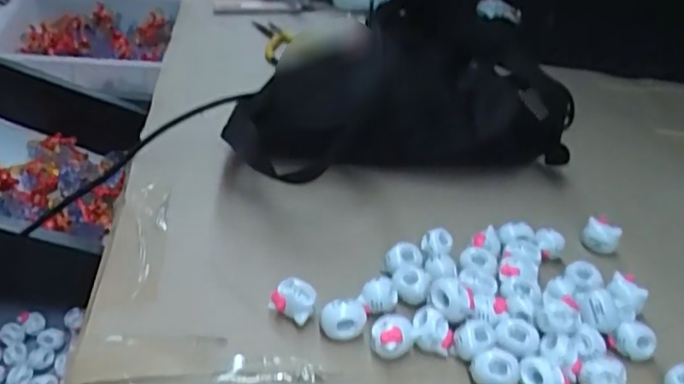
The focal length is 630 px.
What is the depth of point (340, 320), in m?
0.35
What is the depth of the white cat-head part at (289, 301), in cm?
36.4
